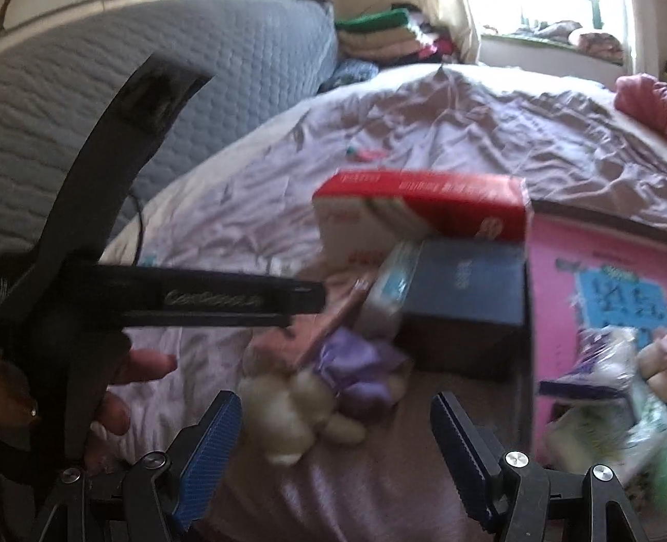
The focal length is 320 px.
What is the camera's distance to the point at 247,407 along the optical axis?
0.576ft

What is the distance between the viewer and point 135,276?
0.264 feet

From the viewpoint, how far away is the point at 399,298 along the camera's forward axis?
197 millimetres

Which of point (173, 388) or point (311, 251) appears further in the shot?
point (311, 251)

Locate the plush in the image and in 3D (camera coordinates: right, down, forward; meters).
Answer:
(293, 412), at (-0.024, 0.081, 0.168)

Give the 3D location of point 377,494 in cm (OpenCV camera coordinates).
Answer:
(2.4, 12.4, 14.5)

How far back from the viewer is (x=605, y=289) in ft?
0.680

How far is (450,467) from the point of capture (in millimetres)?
80

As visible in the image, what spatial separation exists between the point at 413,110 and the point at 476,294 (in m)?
0.565

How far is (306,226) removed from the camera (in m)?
0.369

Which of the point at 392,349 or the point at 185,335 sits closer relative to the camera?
the point at 392,349

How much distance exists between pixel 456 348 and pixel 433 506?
0.321 feet

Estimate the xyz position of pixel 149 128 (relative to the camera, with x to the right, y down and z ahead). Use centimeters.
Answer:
(-6.4, -5.3, 9.1)

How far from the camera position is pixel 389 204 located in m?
0.239

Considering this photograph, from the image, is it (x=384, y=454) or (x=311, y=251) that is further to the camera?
(x=311, y=251)

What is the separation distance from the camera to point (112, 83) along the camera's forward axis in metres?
0.478

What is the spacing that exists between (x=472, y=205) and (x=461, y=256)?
4.2cm

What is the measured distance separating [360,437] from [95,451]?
0.475 ft
